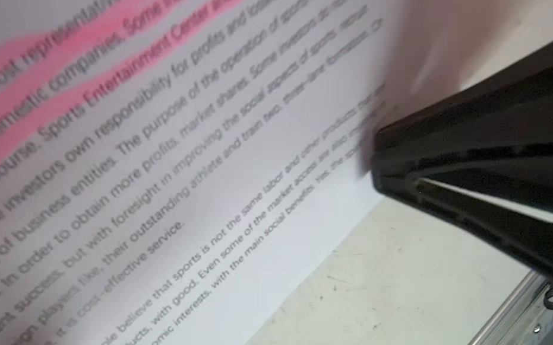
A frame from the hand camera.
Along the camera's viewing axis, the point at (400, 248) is 191 millimeters out.
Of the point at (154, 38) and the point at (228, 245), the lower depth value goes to the point at (154, 38).
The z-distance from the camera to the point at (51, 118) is 86 millimeters.
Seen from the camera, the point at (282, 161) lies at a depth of 128 millimeters.
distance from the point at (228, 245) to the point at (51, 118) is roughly 61 millimeters
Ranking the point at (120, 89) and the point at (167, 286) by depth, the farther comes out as the point at (167, 286).
